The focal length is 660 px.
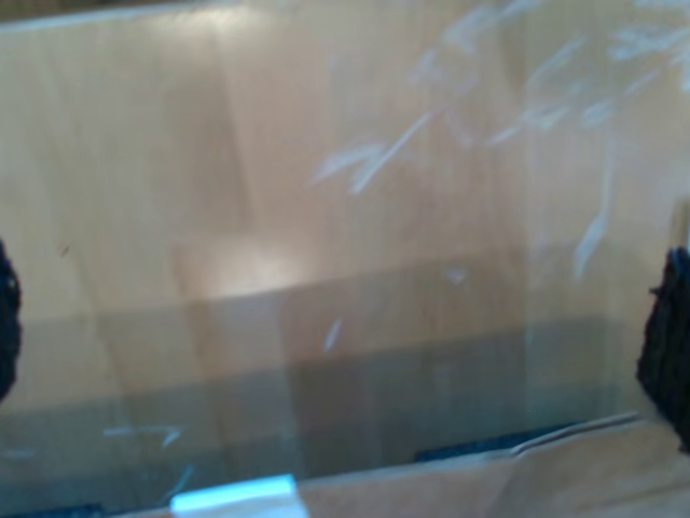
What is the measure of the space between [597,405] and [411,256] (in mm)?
149

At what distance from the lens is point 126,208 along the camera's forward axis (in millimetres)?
313

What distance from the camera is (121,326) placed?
1.117 feet

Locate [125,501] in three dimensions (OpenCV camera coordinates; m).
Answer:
(-0.134, 0.144, 0.391)

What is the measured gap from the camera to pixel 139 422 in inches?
14.46

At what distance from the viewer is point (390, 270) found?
33.7 cm

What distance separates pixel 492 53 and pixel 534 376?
180 millimetres

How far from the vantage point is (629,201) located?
0.328 meters

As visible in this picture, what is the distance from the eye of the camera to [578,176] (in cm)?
32.1

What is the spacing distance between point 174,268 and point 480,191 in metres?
0.156

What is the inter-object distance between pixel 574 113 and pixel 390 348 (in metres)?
0.151

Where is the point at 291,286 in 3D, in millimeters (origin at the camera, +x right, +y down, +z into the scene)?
(-32, 15, 337)

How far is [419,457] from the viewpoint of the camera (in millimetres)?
391

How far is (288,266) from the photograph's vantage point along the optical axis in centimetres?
33.3

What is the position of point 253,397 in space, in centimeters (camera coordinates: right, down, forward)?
(-5.5, 7.8, 36.5)

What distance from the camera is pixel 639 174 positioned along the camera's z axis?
0.322m

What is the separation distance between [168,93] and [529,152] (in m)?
0.169

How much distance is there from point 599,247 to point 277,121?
0.175 metres
